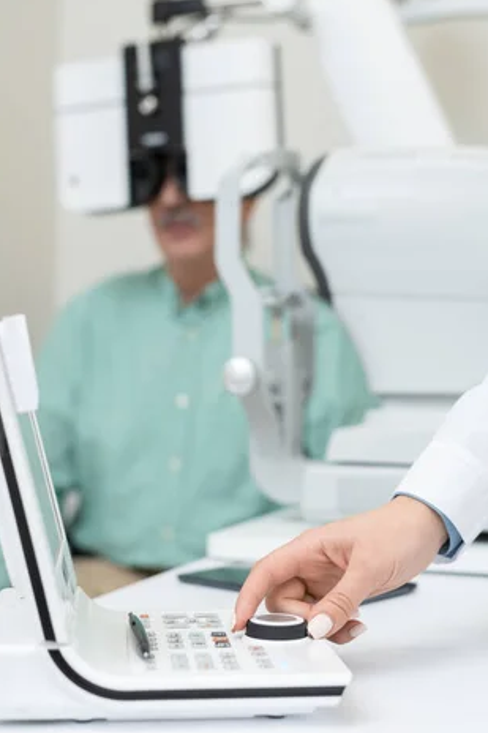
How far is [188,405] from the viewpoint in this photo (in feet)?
7.44

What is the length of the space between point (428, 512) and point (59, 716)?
357mm

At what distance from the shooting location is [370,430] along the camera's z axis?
1.50 m

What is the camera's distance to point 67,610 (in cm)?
83

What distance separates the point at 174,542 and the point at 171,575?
86 centimetres

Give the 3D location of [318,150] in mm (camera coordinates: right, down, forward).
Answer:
(162, -471, 2591)

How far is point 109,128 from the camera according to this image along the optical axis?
1882 mm

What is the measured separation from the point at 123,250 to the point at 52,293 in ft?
0.69

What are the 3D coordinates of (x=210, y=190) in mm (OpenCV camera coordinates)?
(-52, -277, 1865)

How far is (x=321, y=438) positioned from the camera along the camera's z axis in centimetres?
220

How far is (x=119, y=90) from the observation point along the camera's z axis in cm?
186

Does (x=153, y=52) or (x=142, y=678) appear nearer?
(x=142, y=678)

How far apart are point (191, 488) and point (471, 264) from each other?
93 cm

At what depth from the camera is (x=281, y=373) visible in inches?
62.6

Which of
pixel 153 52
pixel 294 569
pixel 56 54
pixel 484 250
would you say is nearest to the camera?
pixel 294 569

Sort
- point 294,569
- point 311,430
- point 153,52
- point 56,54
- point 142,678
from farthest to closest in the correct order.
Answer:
point 56,54 → point 311,430 → point 153,52 → point 294,569 → point 142,678

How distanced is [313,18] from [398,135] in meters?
0.22

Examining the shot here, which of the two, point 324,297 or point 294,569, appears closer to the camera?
point 294,569

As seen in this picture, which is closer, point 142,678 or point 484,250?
point 142,678

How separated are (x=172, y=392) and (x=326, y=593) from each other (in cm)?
127

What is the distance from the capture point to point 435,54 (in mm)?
2424

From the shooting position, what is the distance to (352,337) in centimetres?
155

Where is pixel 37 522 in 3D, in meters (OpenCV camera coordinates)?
(-0.13, 0.10, 0.78)
